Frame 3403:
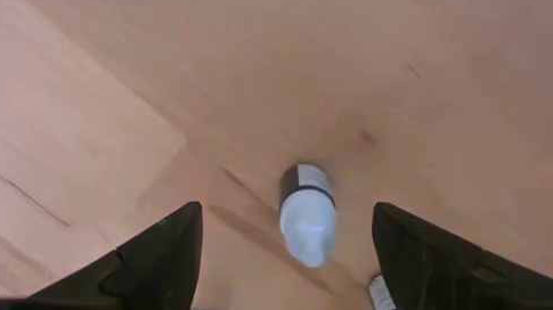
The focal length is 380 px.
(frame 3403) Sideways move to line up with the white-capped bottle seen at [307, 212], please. Roughly 0.3 centimeters right.
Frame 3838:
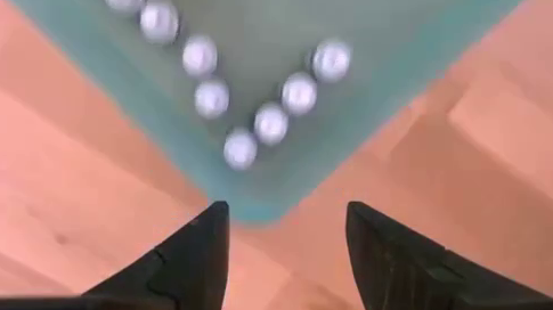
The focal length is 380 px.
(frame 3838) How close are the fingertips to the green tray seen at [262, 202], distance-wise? Around 13.2 centimeters to the green tray seen at [262, 202].
